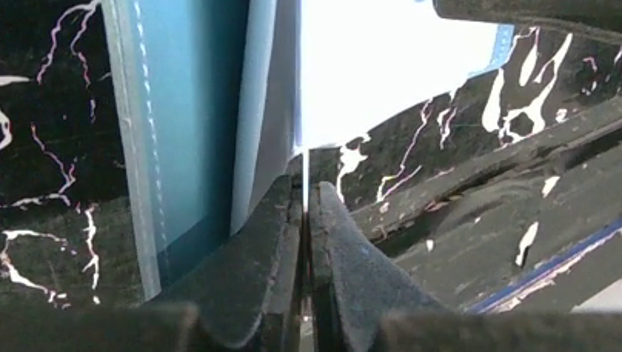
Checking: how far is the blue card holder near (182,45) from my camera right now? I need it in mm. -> The camera is 139 mm from the blue card holder near (182,45).
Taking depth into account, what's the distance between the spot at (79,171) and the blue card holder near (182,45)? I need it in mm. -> 40 mm
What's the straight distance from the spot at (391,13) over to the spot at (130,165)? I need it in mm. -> About 77 mm.
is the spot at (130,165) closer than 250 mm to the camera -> yes
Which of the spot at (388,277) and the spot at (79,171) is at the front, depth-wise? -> The spot at (388,277) sits closer.
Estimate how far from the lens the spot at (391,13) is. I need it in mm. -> Somewhere near 170 mm.
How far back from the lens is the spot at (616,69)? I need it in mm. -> 275 mm from the camera.
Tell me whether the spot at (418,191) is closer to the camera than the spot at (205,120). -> no
